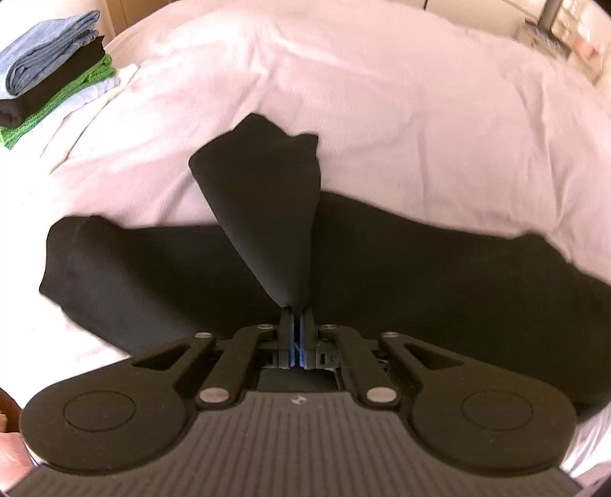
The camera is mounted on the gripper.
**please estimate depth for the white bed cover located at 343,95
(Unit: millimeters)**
433mm

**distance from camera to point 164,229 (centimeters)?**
28.1cm

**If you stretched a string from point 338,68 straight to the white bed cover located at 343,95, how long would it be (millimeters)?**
91mm

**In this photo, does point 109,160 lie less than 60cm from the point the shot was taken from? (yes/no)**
yes

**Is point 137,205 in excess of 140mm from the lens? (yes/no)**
yes

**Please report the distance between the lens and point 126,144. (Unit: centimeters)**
35.5cm

